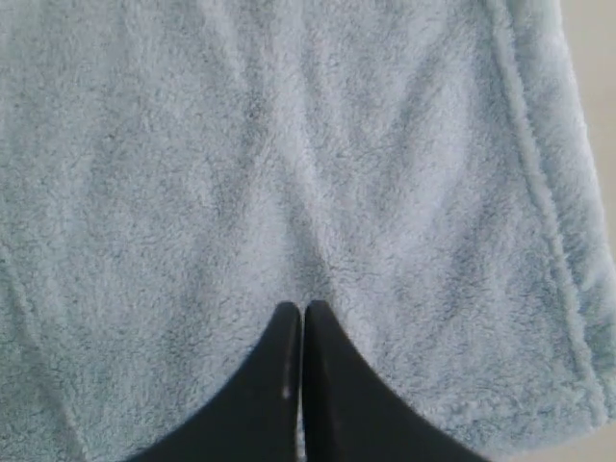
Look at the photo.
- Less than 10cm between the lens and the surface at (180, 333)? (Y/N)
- N
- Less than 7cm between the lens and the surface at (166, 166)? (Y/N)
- N
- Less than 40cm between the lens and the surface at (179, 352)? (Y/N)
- Y
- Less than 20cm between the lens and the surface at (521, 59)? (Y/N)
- Y
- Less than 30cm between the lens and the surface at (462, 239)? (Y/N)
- Y
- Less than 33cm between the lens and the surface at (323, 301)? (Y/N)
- Y
